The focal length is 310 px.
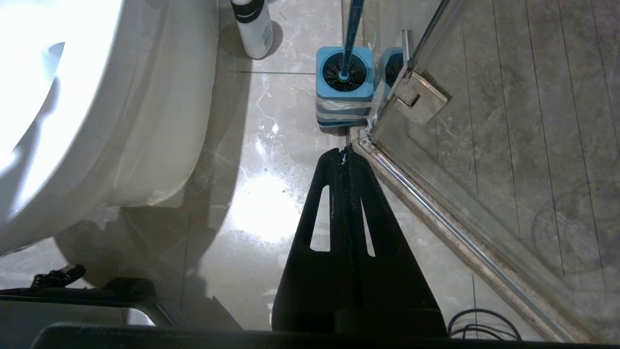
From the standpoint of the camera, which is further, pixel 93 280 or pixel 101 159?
pixel 93 280

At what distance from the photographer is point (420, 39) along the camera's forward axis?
326 mm

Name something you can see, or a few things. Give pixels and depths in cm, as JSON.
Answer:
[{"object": "cleaner", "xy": [253, 26], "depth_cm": 56.3}]

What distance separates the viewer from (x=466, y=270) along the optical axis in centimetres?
56.1

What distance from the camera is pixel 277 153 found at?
63.1 cm

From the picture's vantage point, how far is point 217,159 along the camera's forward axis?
0.618 meters

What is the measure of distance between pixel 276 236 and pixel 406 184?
0.261 metres

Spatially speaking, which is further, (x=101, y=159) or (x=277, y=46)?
(x=277, y=46)

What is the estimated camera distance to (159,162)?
0.477 meters

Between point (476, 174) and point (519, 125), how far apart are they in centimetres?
12.6

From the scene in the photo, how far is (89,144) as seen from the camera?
0.889ft

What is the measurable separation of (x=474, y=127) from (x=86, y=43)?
403mm

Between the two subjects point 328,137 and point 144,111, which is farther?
point 328,137

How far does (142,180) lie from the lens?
1.480 feet

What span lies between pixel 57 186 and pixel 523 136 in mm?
454

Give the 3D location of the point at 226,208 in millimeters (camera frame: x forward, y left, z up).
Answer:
(600, 150, -59)

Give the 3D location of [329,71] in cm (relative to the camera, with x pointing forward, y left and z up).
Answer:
(51.2, -4.0, 17.2)

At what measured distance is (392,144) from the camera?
54.9cm
